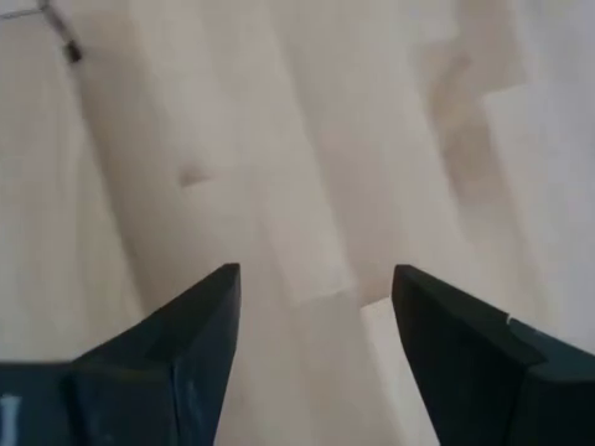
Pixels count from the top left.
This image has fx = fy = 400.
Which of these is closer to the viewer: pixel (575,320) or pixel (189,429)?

Pixel (189,429).

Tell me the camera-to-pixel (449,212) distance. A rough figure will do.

About 30 centimetres.

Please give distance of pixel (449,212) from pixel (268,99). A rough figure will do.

About 16 centimetres.

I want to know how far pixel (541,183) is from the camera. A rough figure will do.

About 32 centimetres.

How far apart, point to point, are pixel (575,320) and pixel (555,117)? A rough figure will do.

About 16 centimetres.

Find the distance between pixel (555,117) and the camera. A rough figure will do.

About 33 centimetres.

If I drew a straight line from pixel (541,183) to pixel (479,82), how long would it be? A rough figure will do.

About 9 centimetres.

